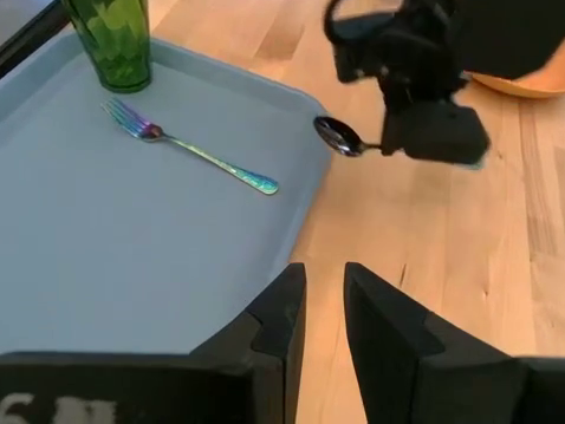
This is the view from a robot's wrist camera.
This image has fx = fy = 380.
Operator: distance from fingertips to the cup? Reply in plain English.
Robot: Around 0.395m, I'd say.
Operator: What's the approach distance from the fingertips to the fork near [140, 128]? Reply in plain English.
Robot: Close to 0.336m.
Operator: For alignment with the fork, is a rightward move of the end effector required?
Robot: No
